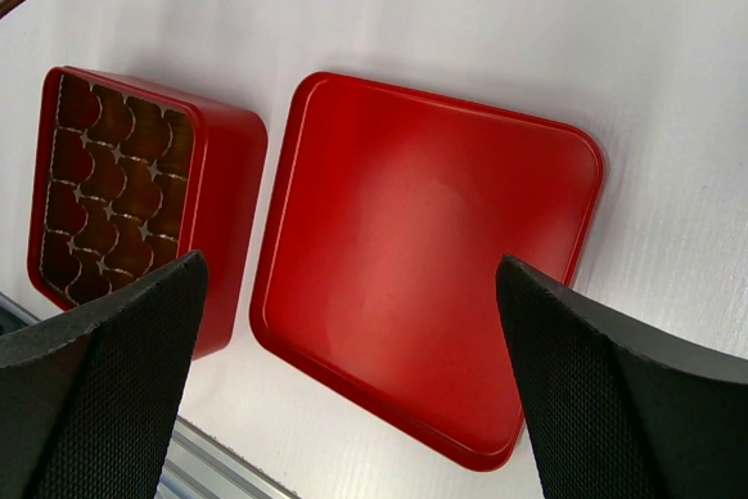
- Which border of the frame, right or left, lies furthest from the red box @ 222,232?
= right
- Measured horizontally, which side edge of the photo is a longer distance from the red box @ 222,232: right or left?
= right
